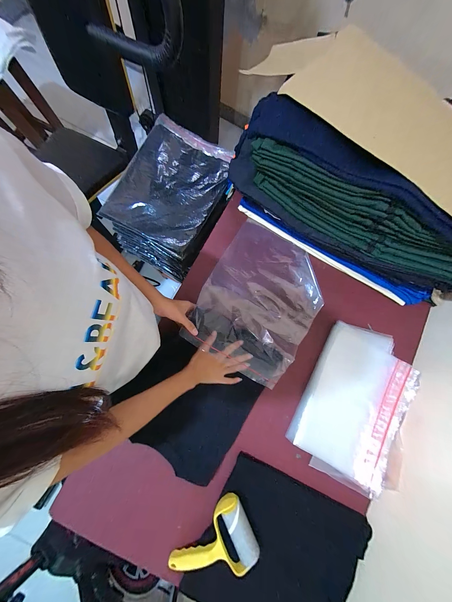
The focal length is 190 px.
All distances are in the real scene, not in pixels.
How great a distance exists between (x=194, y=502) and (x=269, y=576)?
0.795ft

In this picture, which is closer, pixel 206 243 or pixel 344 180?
pixel 344 180

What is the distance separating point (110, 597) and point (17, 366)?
1.346 m

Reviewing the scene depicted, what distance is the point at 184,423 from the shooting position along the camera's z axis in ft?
1.473

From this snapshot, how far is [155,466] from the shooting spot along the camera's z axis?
0.505m

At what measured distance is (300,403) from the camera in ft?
1.579

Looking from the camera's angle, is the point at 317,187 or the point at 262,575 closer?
the point at 317,187

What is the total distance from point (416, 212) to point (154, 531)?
32.52 inches

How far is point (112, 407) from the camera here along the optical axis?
0.351 m

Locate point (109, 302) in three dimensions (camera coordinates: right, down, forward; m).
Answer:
(-0.136, 0.002, 0.226)

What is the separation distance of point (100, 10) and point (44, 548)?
6.209 ft

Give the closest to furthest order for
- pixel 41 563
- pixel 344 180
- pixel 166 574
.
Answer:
pixel 344 180 → pixel 166 574 → pixel 41 563

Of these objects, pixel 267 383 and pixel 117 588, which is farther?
pixel 117 588

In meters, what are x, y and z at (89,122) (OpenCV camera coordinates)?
(-0.866, -1.131, 1.232)

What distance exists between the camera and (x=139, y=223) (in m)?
0.569

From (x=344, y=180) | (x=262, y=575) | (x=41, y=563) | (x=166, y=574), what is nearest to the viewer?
(x=344, y=180)

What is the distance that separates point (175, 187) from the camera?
58.8 centimetres

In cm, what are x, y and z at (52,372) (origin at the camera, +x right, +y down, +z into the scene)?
(-16.7, 6.9, 18.7)

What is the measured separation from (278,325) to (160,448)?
1.293ft

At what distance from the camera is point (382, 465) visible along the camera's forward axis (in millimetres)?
452

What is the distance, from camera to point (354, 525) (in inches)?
18.14

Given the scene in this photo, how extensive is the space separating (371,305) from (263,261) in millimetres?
324

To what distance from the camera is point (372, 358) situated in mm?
493
